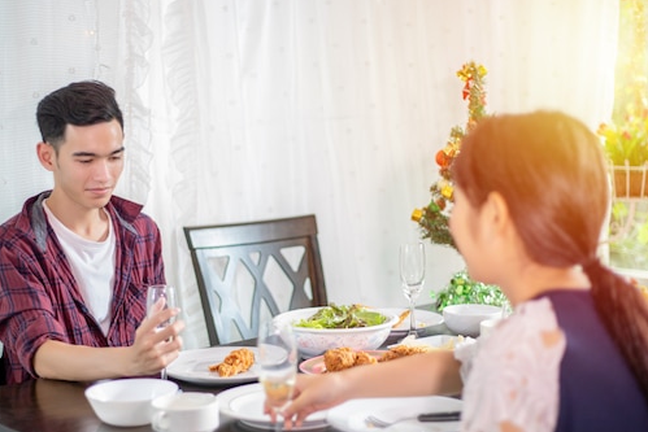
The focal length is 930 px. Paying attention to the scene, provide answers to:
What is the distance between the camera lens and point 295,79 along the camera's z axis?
10.2 feet

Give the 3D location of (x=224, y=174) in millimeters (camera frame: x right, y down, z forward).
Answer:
(-315, -131, 2920)

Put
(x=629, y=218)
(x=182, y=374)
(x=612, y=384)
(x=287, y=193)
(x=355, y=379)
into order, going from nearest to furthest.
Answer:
(x=612, y=384) → (x=355, y=379) → (x=182, y=374) → (x=287, y=193) → (x=629, y=218)

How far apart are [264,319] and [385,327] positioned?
70cm

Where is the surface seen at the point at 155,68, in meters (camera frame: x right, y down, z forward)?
(-0.50, -0.44, 2.73)

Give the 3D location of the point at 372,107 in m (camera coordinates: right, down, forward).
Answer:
(0.17, -0.39, 3.34)

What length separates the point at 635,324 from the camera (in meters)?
1.07

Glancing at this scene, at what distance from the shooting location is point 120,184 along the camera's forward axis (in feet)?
8.59

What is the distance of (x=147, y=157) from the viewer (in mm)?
2645

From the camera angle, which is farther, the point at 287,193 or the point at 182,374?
the point at 287,193

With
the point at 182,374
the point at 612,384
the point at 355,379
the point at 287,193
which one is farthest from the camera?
the point at 287,193

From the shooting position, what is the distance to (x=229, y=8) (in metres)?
2.89

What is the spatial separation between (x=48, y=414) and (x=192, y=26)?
5.02 ft

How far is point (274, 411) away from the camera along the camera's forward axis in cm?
129

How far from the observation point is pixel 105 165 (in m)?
2.13

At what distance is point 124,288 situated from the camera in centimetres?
220

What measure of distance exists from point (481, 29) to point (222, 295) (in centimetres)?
173

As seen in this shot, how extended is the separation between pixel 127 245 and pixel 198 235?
0.29 metres

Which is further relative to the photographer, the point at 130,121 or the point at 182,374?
the point at 130,121

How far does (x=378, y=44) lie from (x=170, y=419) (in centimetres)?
223

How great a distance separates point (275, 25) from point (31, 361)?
155 cm

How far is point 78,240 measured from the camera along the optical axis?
85.6 inches

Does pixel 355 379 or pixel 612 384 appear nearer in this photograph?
pixel 612 384
